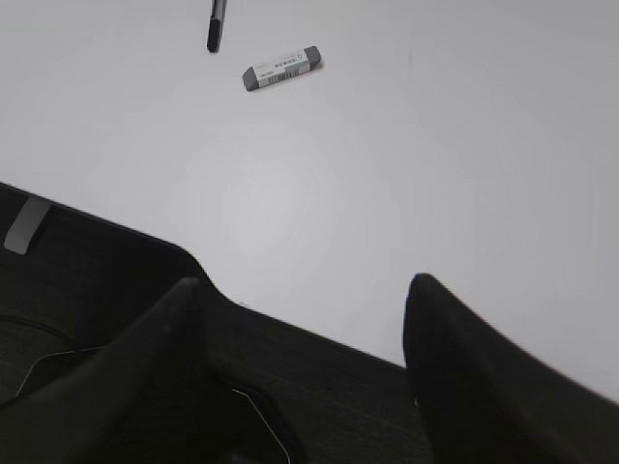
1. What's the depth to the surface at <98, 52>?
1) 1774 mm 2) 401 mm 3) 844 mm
2
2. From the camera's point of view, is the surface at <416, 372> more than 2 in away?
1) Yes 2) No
1
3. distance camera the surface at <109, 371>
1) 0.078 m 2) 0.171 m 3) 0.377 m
1
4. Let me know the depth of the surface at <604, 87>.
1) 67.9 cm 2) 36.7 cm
2
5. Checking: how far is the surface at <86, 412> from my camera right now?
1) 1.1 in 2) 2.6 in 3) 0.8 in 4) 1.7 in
2
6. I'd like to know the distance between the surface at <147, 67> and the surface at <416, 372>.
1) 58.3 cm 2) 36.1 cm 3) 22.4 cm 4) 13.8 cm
2
